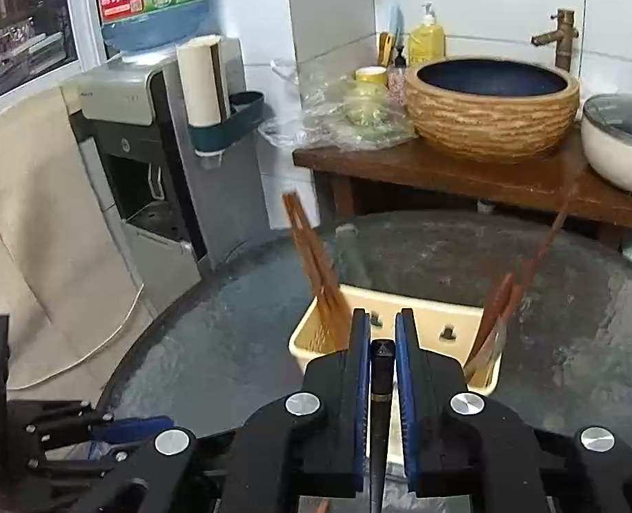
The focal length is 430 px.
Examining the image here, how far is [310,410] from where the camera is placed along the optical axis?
0.080m

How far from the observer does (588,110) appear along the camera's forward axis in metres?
0.639

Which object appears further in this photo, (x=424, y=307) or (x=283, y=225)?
(x=283, y=225)

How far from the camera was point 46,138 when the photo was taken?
0.875 metres

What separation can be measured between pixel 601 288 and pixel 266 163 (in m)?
0.856

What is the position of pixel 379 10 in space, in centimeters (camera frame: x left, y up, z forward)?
(-16.7, 70.5, 106.7)

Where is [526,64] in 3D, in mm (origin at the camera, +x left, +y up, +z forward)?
(-504, 465, 866)

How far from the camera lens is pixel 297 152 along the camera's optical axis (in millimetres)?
941

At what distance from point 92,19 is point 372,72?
0.783 metres

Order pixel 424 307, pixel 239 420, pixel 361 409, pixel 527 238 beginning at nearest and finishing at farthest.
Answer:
1. pixel 361 409
2. pixel 424 307
3. pixel 239 420
4. pixel 527 238

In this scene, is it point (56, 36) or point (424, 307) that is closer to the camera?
point (424, 307)

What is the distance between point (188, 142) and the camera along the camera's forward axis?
34.17 inches

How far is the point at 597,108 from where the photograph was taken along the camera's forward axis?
0.642 m

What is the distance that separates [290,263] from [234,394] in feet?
0.752

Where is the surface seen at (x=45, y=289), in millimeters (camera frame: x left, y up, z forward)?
(724, -105, 963)

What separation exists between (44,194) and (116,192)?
20.8 centimetres

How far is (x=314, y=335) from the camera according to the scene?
0.321 metres

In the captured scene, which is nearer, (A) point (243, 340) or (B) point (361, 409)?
(B) point (361, 409)

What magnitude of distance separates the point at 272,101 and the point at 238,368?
0.682 m

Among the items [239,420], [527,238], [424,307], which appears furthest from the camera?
[527,238]

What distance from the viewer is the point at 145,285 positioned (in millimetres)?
1258

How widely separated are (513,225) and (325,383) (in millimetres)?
611

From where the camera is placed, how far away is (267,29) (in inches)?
33.38
